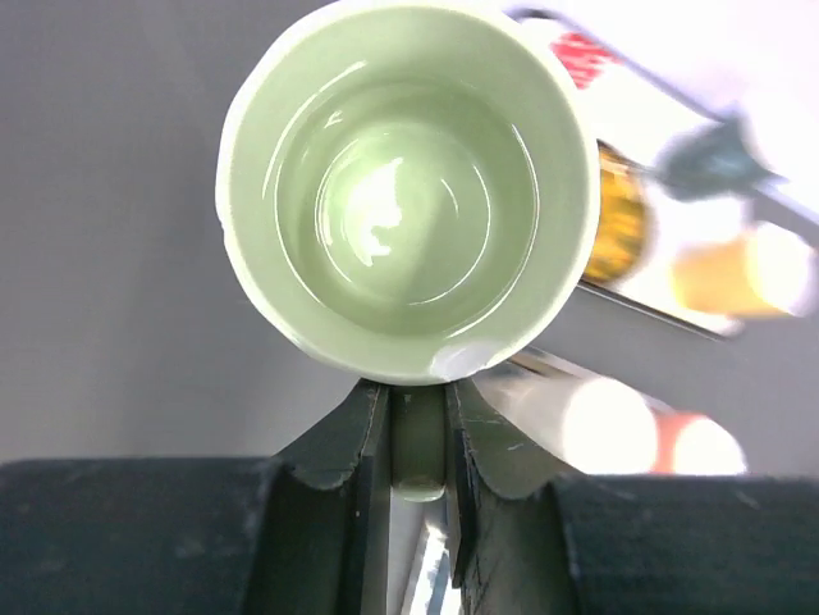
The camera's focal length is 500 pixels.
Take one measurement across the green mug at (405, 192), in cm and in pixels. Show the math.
Physical size ≈ 8.6 cm
Edges: (216, 192), (598, 192)
Size in pixels = 598 - 216 = 382 px
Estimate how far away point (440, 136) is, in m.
0.144
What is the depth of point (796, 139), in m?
0.600
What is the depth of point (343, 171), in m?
0.147
